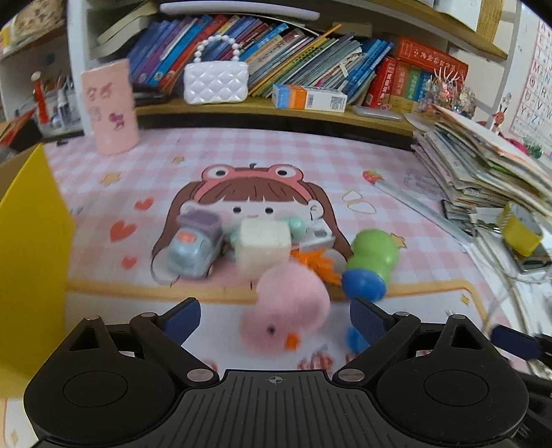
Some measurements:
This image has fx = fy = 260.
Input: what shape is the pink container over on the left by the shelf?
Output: it's a tall, rounded cylinder.
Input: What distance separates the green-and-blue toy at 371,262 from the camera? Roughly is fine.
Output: 21 cm
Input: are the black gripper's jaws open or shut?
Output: open
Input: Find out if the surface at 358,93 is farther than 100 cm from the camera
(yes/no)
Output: no
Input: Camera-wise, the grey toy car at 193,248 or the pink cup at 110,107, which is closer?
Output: the grey toy car
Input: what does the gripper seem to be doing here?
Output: reaching for small toys
